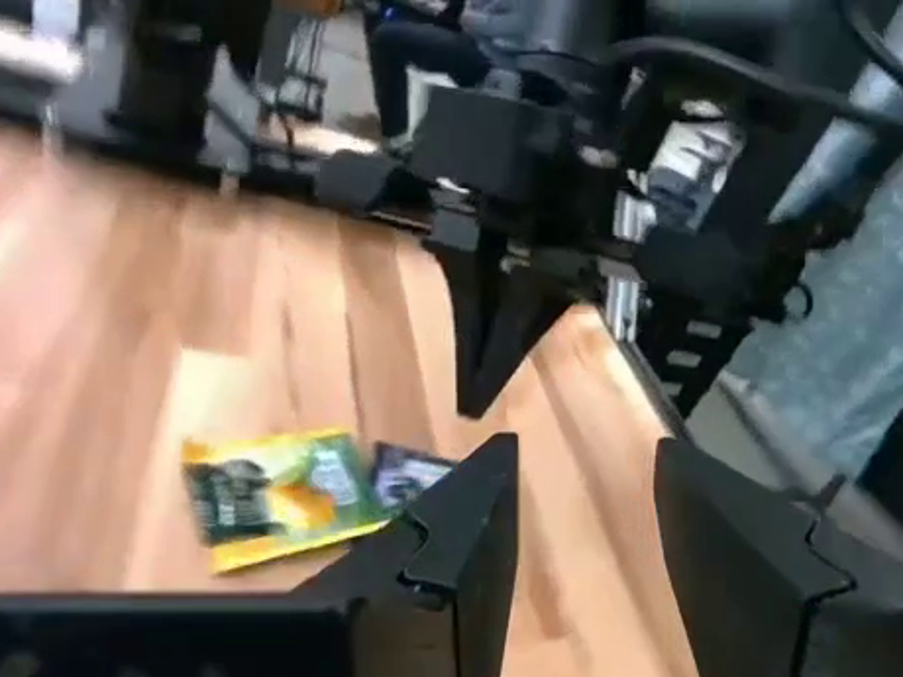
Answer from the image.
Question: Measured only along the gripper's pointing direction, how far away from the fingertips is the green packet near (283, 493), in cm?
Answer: Approximately 14.5 cm.

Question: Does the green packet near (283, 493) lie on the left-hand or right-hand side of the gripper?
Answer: For the green packet near (283, 493), it's left.

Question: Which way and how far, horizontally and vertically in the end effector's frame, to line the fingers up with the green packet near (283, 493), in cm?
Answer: It's 12.4 cm to the left and 9.6 cm down in the gripper's frame.

